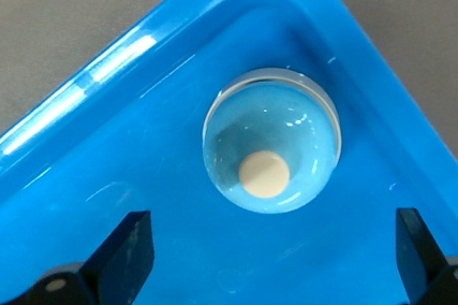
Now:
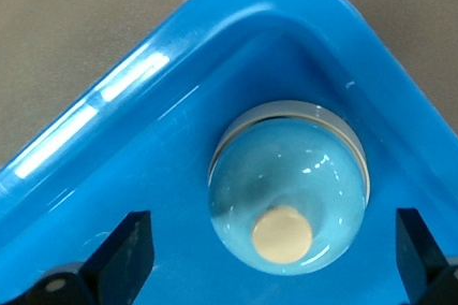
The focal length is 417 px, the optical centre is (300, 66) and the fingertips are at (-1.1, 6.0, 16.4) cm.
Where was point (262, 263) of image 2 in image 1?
[246, 197]
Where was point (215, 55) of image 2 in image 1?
[213, 26]
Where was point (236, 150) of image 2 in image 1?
[229, 106]
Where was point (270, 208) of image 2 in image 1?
[255, 152]
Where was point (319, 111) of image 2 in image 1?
[301, 78]
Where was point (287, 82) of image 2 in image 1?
[276, 52]
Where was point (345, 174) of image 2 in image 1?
[321, 130]
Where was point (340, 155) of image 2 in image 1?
[317, 114]
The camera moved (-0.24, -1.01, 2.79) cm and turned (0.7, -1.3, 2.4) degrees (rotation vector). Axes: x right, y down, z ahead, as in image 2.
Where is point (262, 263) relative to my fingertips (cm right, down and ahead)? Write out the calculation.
Same point in image 1: (246, 197)
Lens distortion: small
Without the rotation = (246, 197) rotated by (-0.7, 1.3, -2.4) degrees = (261, 204)
Parallax in y = 204 - 263 = -59 px
Pixels from centre = 204 - 66 = 138 px
Depth = (focal length × move down - pixels from centre × move ahead) / parallax = (417 × (-1.01) - 138 × 2.79) / (-59) = (-421.17 - 385.02) / (-59) = -806.19 / (-59) = 13.7 cm
Right of the camera = (x - centre x) × depth / focal length = (262 - 300) × 13.7 / 417 = -1.2 cm
Down from the camera = (y - centre y) × depth / focal length = (263 - 66) × 13.7 / 417 = 6.5 cm
Offset = (right, down, depth) - fingertips = (-1.2, 6.5, 13.7) - (-1.1, 6.0, 16.4) = (-0.1, 0.5, -2.7) cm
Is that point where the fingertips would close? maybe
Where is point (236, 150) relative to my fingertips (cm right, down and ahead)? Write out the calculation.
Same point in image 1: (229, 106)
Lens distortion: small
Without the rotation = (229, 106) rotated by (-0.7, 1.3, -2.4) degrees = (240, 114)
Parallax in y = 114 - 150 = -36 px
Pixels from centre = 114 - 66 = 48 px
Depth = (focal length × move down - pixels from centre × move ahead) / parallax = (417 × (-1.01) - 48 × 2.79) / (-36) = (-421.17 - 133.92) / (-36) = -555.09 / (-36) = 15.4 cm
Right of the camera = (x - centre x) × depth / focal length = (236 - 300) × 15.4 / 417 = -2.4 cm
Down from the camera = (y - centre y) × depth / focal length = (150 - 66) × 15.4 / 417 = 3.1 cm
Offset = (right, down, depth) - fingertips = (-2.4, 3.1, 15.4) - (-1.1, 6.0, 16.4) = (-1.3, -2.9, -1.0) cm
Is that point where the fingertips would close? no
